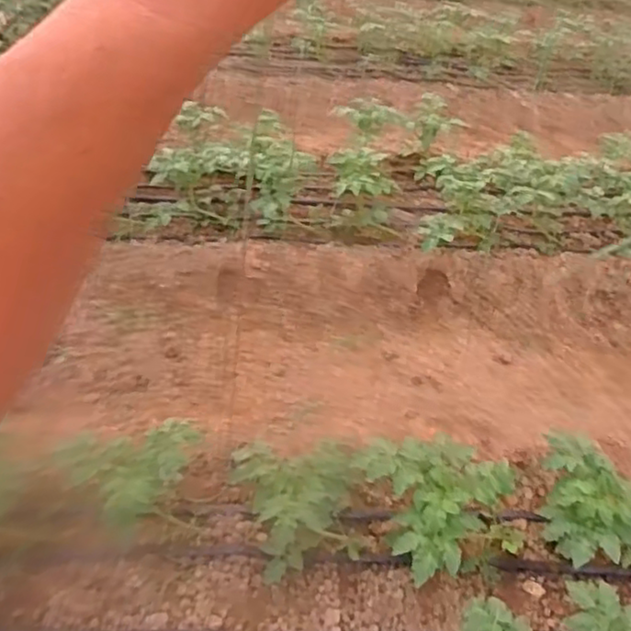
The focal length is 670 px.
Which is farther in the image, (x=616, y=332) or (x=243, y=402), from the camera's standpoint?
(x=616, y=332)

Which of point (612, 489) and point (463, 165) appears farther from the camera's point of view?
point (463, 165)

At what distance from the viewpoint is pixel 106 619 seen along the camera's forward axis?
1563 mm

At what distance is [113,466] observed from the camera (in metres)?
1.626

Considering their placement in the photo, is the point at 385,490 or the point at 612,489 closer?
the point at 612,489

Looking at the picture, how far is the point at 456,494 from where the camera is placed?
1560mm

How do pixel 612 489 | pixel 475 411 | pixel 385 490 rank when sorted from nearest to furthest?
pixel 612 489 < pixel 385 490 < pixel 475 411

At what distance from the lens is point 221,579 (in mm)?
1631

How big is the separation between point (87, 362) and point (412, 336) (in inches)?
44.33

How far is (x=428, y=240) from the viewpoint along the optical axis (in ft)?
8.027

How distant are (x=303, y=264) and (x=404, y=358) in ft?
1.780

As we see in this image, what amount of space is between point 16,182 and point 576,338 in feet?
8.167

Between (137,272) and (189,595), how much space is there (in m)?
1.283

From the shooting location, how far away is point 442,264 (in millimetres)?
2577

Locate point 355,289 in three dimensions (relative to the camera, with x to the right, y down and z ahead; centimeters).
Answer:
(15.4, -10.0, 250.7)

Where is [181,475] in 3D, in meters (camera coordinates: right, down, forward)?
(-0.339, 0.404, 1.750)

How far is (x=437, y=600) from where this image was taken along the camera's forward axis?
160.4 cm

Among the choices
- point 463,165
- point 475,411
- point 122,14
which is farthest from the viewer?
point 463,165

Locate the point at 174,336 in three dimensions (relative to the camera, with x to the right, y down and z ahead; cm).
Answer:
(-49.1, 6.9, 237.3)

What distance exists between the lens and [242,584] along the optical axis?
162.4 centimetres

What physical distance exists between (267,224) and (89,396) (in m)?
0.912

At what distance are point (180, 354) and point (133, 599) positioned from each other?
0.903 metres

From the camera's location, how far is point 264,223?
8.472 ft
